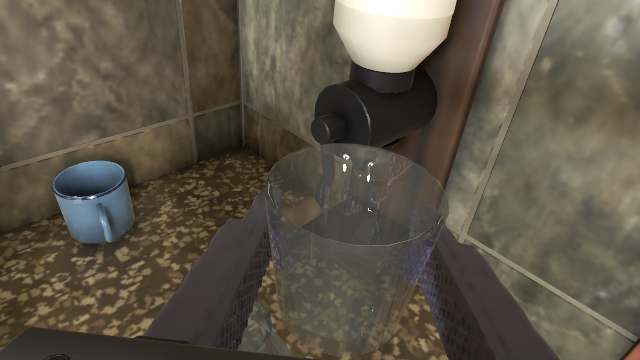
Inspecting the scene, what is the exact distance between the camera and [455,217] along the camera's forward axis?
471mm

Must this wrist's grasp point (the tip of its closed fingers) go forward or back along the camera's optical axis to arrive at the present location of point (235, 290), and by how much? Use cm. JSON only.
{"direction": "back", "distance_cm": 9.3}

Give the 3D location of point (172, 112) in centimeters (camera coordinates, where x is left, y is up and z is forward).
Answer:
(23.0, 10.5, 63.2)

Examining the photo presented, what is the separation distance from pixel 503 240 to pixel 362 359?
0.648ft

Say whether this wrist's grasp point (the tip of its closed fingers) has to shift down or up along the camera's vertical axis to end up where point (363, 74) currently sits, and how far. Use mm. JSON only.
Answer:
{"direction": "up", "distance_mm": 113}

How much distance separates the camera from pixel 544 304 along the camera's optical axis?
0.428 meters

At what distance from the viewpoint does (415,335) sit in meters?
0.462

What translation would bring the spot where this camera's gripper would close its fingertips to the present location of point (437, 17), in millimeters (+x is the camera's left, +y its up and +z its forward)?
(-77, 145, 106)

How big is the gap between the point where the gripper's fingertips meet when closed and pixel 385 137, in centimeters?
18.1

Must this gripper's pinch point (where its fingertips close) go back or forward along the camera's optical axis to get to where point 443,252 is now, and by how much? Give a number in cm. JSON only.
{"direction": "back", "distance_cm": 5.6}

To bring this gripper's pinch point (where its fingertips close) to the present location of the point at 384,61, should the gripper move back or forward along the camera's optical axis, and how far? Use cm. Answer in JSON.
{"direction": "forward", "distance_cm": 13.1}

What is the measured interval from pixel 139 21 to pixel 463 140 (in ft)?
1.435

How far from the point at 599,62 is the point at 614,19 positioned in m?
0.032

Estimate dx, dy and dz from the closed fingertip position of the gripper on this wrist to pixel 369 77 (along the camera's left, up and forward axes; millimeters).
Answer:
(-30, 110, 150)

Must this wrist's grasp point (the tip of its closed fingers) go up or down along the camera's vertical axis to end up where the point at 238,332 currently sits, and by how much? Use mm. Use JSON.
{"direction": "down", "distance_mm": 25}

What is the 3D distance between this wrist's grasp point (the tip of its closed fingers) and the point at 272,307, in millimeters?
308

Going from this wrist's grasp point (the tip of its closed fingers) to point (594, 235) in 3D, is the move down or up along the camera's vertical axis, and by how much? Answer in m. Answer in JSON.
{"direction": "down", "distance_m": 0.030}

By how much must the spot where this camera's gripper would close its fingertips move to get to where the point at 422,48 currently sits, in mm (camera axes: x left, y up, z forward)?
(-69, 125, 120)

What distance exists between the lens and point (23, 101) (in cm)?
48.6

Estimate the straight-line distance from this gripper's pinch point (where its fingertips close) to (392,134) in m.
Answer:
0.190
